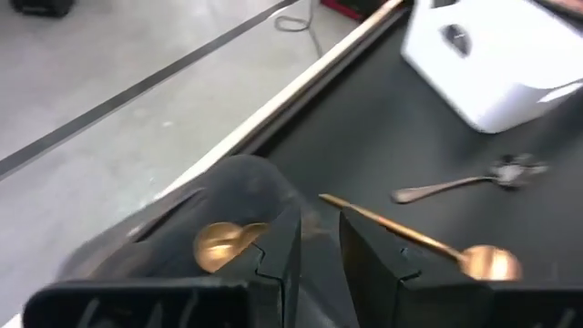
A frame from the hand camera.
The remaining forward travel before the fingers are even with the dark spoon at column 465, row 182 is 19 cm.
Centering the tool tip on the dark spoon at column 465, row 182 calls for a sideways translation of 17 cm to the right.
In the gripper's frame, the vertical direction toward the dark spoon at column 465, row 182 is down.
